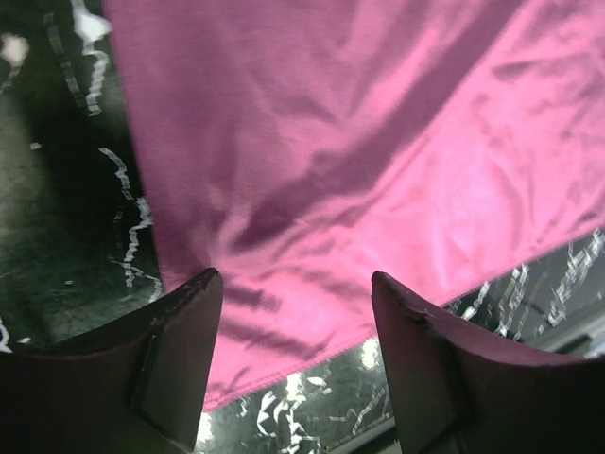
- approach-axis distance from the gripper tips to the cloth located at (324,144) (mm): 51
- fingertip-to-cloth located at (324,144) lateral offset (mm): right: 11
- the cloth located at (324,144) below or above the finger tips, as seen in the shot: above
